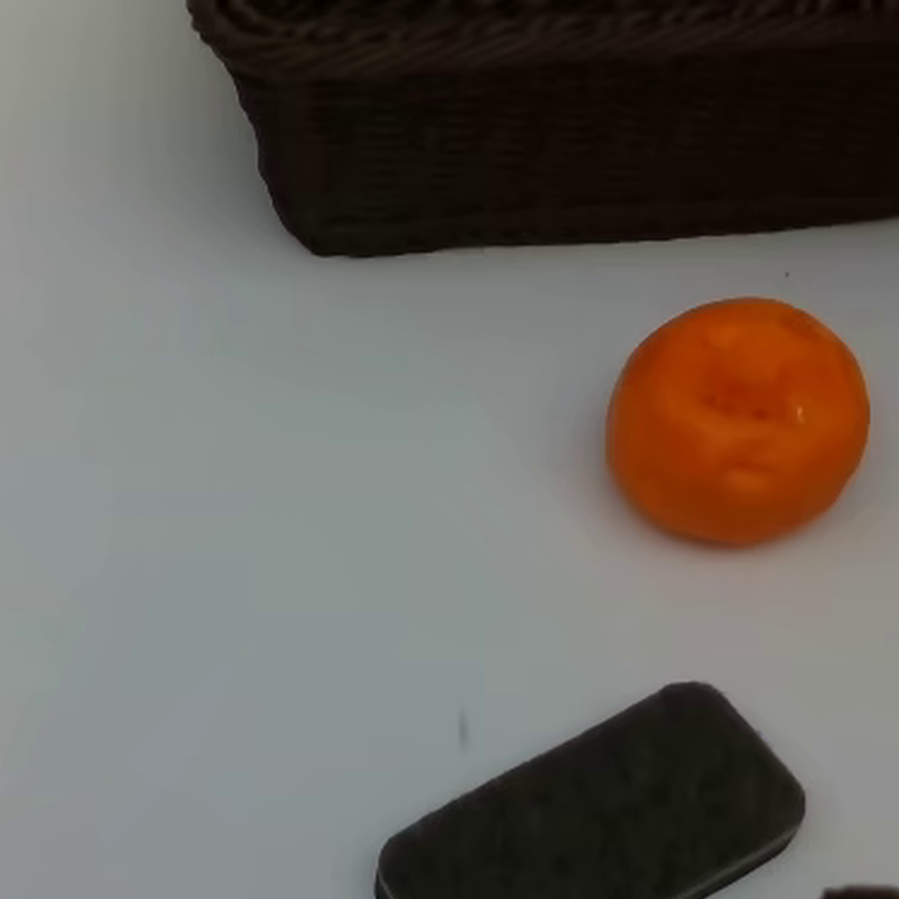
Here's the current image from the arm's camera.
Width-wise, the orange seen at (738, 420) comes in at seven centimetres.
